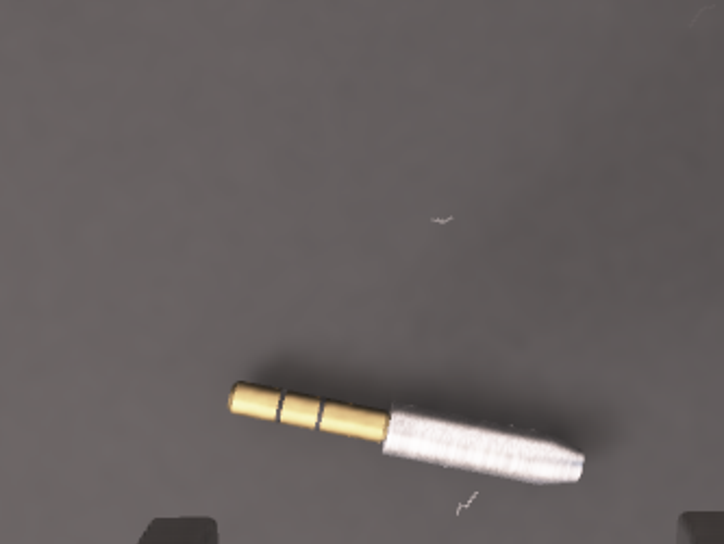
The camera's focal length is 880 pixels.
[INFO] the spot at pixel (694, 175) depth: 161 mm.
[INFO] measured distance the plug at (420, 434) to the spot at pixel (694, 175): 71 mm.
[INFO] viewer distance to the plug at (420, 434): 164 mm.
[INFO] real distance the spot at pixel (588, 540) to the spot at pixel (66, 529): 105 mm.
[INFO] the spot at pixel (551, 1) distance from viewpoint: 156 mm.
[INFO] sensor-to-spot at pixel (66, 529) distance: 182 mm.
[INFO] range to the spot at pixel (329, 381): 173 mm.
